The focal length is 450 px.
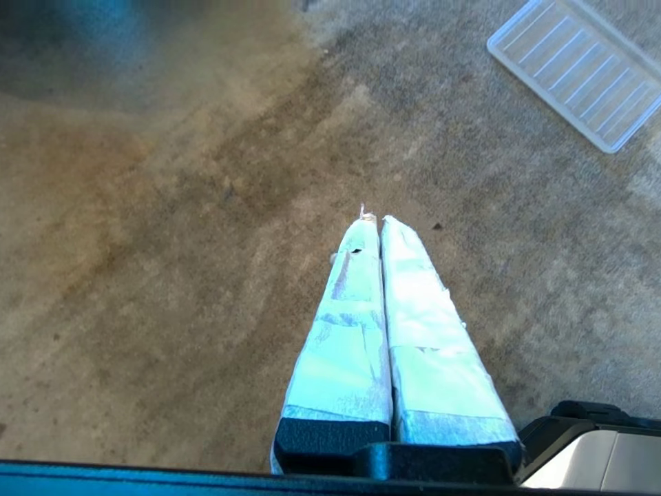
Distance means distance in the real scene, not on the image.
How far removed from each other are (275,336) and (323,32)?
0.491 metres

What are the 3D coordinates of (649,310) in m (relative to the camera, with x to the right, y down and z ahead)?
(0.472, 0.093, 0.646)

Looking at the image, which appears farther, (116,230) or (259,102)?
(259,102)

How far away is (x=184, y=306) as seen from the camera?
0.628 metres

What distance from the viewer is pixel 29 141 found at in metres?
0.674

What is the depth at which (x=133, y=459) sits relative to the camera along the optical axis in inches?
22.88

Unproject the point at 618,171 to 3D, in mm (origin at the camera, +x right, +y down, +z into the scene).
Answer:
(452, -119, 690)

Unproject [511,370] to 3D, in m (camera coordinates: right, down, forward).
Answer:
(0.257, 0.175, 0.623)

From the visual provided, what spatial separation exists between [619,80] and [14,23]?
0.982m

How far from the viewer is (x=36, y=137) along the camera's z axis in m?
0.675

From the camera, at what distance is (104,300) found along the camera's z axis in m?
0.627

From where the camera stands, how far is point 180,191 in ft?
2.175

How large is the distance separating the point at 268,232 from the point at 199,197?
0.116 m

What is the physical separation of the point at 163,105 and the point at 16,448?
0.521 m

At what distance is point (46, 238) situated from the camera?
25.33 inches

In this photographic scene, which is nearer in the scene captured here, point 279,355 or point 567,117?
point 279,355

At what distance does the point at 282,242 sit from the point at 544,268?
0.391 metres

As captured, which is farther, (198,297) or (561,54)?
(561,54)

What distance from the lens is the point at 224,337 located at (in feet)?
2.036

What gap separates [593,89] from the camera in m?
0.717

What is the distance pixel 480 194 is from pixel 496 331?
8.12 inches
